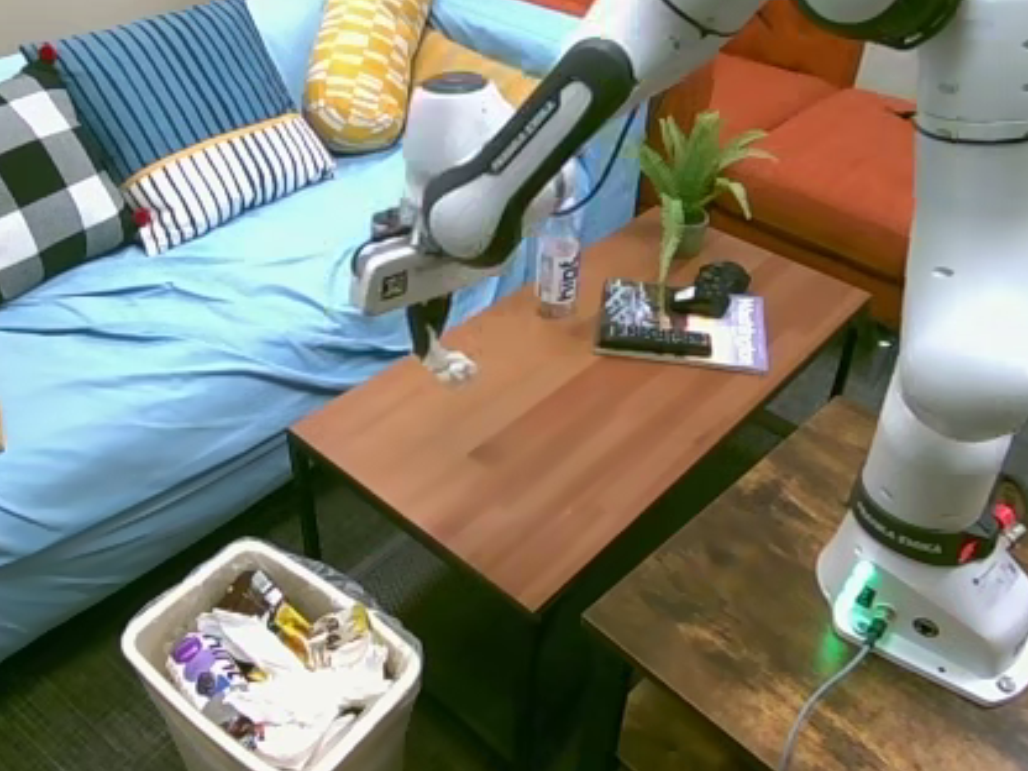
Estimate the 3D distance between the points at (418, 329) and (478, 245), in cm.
28.1
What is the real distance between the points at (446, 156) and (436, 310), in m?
0.219
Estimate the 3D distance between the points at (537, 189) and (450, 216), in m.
0.087
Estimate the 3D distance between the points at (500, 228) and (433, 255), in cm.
19.3
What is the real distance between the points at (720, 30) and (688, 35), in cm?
3.5
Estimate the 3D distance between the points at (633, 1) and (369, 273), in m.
0.406
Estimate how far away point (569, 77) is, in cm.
81.2
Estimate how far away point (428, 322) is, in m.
1.146
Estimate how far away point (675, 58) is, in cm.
80.5
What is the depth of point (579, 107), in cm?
81.9
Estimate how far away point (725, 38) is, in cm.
80.7
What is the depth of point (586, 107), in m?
0.816
